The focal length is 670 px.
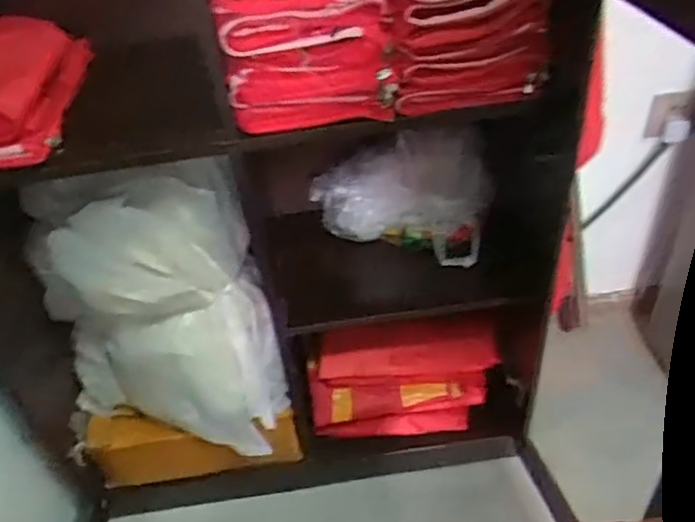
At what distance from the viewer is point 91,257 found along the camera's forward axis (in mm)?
932

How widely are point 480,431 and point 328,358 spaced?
0.35 metres

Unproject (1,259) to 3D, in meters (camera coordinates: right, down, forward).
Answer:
(-0.575, -0.002, 1.113)

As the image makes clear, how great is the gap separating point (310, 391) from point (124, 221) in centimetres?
50.5

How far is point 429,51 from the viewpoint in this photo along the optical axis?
77.2 centimetres

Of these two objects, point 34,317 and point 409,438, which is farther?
point 409,438

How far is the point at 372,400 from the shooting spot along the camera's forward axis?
1276mm

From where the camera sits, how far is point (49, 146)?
30.87 inches

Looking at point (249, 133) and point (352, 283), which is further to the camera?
point (352, 283)

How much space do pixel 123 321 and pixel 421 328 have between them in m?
0.55

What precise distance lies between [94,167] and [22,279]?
0.40 metres

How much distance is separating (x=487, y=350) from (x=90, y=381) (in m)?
0.75

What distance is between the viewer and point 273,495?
134.6 centimetres

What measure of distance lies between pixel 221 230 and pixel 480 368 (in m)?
0.58

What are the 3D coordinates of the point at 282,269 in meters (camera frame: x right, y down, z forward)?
(-0.135, 0.018, 1.392)

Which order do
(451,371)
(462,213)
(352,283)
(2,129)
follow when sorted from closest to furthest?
(2,129)
(462,213)
(451,371)
(352,283)

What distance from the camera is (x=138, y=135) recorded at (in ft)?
2.98

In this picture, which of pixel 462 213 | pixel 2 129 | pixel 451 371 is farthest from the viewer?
pixel 451 371

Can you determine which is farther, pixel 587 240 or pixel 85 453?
pixel 587 240

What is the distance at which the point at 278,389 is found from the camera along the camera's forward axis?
3.838 ft

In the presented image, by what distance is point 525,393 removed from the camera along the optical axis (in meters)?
1.31

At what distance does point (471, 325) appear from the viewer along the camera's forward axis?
130.6 centimetres

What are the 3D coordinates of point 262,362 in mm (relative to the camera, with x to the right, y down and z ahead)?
(-145, 172, 1139)
